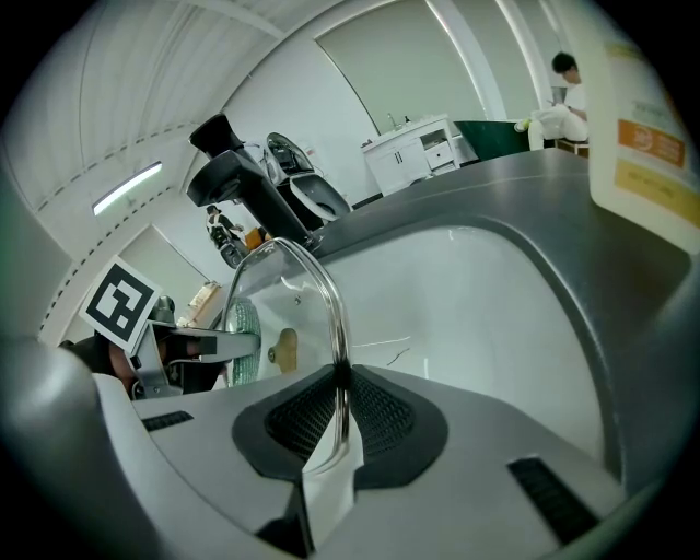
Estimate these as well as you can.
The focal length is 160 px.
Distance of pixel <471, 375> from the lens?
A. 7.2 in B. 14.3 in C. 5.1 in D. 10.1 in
C
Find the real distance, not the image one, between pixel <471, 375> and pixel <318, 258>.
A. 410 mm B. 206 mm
B
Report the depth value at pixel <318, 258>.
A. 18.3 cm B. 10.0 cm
A
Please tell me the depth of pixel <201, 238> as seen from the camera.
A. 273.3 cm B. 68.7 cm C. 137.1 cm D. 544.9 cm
A
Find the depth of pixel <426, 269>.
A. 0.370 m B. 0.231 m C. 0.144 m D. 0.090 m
C
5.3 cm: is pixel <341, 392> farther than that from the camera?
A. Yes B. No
A
